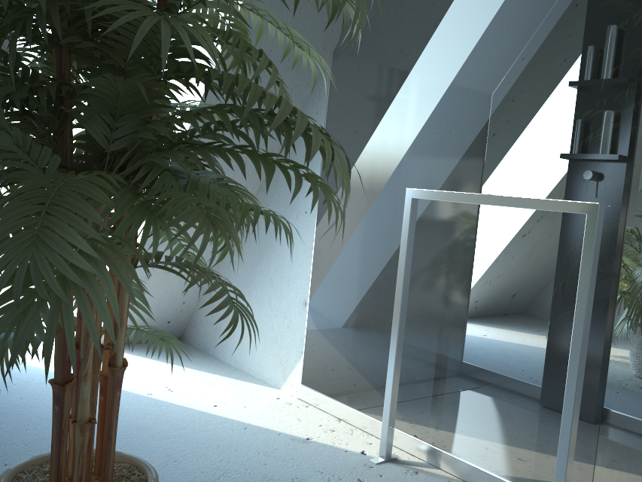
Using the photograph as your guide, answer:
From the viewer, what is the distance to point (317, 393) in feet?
8.38

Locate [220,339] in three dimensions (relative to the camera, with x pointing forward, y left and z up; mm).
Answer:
(3132, 472, -460)

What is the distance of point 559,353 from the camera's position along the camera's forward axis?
1.78m

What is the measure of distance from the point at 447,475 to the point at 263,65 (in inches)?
57.9

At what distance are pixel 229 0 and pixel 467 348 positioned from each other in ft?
4.43

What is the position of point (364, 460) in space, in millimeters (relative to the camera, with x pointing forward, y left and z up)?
(2099, -137, -689)

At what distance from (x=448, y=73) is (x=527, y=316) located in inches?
31.4

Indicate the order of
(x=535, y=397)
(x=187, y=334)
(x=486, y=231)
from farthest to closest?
(x=187, y=334) > (x=486, y=231) > (x=535, y=397)

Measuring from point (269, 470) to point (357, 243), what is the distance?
851 mm

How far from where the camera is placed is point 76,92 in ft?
3.45

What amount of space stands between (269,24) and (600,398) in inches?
48.2

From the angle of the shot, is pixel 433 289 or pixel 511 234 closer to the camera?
pixel 511 234

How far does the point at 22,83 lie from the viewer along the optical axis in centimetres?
109

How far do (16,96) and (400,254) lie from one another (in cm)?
130

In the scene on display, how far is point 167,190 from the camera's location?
3.42 feet

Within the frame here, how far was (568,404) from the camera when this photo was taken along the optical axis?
1.62 meters

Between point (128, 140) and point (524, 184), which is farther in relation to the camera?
point (524, 184)

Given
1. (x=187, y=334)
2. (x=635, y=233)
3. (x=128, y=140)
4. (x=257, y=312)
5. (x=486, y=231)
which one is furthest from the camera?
(x=187, y=334)

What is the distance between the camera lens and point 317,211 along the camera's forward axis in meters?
2.59

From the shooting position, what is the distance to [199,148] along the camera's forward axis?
1.02m

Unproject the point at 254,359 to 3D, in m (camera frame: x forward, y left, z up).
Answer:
(2.91, 0.29, -0.52)

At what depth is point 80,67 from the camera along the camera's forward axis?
3.96ft
